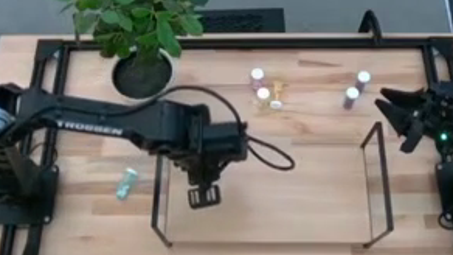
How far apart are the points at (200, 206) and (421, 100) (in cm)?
46.0
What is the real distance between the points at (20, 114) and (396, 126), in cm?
62.8
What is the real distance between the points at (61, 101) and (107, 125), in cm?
7.0
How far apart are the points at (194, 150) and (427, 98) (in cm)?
46.8
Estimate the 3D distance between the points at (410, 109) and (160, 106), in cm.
44.6
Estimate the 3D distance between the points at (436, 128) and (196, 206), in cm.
45.0
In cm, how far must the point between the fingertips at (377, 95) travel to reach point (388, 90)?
2.8
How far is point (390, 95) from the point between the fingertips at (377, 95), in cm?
3.1
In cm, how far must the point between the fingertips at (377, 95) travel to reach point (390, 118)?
5.6
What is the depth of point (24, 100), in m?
0.664
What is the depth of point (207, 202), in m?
0.856
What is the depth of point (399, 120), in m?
0.904
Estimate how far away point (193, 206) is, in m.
0.860
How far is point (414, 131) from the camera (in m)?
0.836
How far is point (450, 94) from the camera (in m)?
0.843
